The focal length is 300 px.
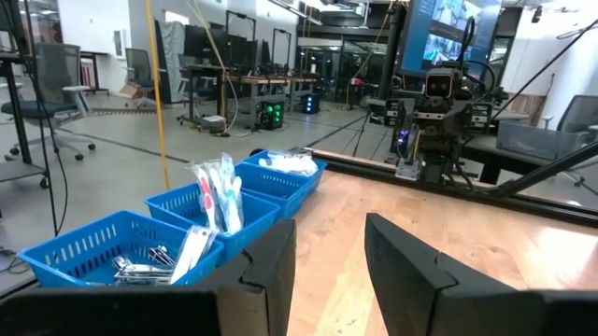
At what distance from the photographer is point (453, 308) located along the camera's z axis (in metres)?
0.054

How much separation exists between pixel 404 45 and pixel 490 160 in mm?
530

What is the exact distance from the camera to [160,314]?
36 millimetres

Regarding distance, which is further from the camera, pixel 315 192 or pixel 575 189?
pixel 575 189

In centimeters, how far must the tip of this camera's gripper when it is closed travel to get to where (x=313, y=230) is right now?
39.1

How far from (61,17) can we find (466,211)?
266.56 inches

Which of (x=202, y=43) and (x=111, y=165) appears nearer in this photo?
(x=111, y=165)

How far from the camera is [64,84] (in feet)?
10.138

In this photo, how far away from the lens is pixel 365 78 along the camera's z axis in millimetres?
5075

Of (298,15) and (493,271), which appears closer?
(493,271)

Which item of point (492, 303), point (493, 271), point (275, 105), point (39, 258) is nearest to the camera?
point (492, 303)

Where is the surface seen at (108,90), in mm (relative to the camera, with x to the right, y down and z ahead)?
(-3627, -1538, 5639)

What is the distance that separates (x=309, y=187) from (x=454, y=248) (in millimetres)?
261

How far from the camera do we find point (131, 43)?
17.963ft

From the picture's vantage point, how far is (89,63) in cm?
544.3

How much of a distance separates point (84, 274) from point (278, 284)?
361mm

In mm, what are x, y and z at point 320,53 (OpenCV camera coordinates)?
(324, -1991, 5088)

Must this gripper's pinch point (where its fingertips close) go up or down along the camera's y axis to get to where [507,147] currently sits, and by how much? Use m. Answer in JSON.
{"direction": "up", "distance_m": 0.095}

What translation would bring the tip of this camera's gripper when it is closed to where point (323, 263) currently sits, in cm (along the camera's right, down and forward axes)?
(2.0, 10.5, 30.0)

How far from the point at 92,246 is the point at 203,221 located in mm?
151

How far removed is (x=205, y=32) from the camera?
395.7 centimetres

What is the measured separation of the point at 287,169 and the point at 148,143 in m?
3.683

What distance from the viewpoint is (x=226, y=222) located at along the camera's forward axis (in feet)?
1.339

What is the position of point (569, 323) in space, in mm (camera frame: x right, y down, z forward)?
(32, 18, 36)

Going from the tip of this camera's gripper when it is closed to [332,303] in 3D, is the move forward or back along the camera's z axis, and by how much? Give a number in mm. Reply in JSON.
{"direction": "forward", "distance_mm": 228}

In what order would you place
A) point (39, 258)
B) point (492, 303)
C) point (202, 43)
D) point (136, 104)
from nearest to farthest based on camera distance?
point (492, 303)
point (39, 258)
point (202, 43)
point (136, 104)

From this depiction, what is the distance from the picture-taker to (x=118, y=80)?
5621mm
